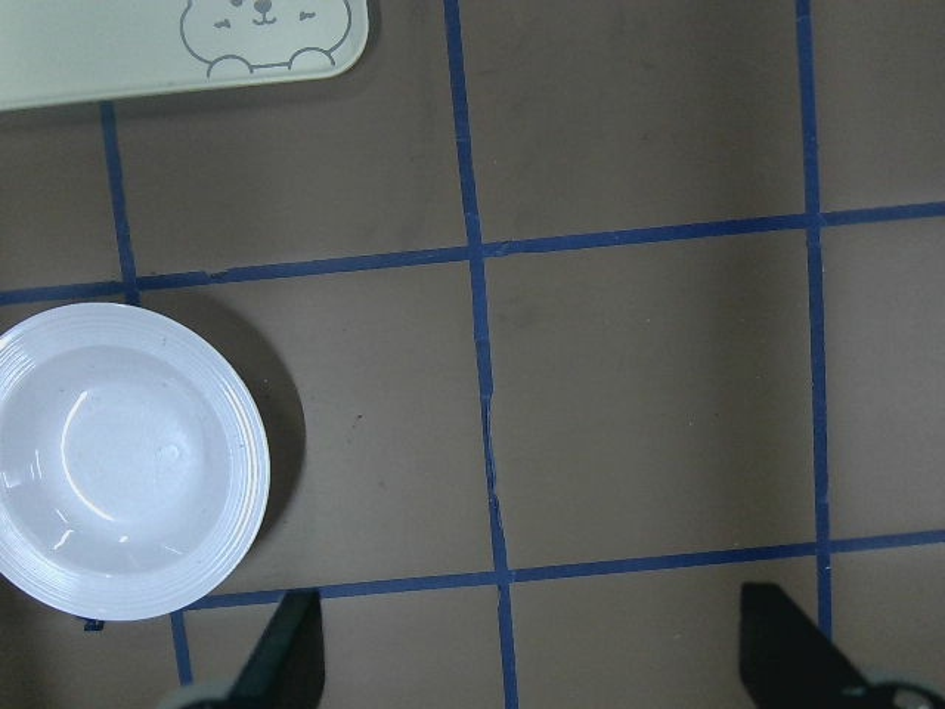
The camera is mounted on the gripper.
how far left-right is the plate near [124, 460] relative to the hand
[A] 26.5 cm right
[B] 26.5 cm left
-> [B]
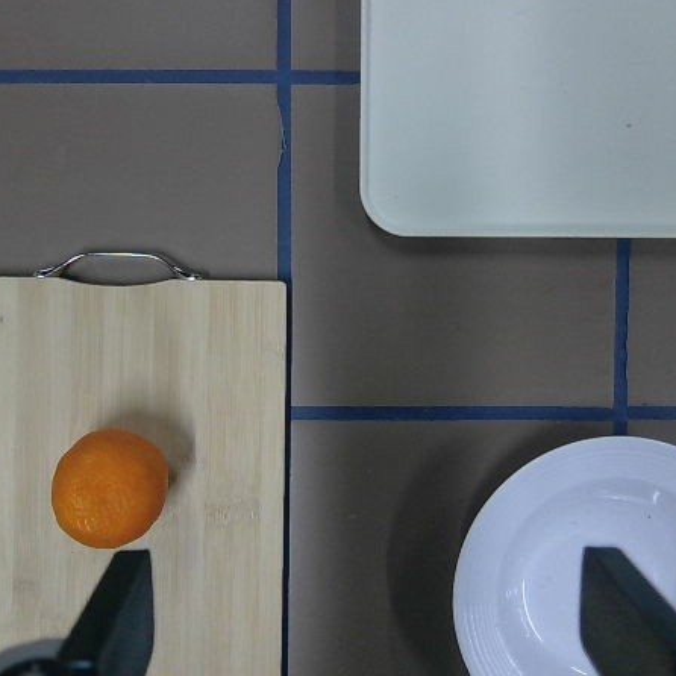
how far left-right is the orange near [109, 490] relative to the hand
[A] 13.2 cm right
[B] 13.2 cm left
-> [B]
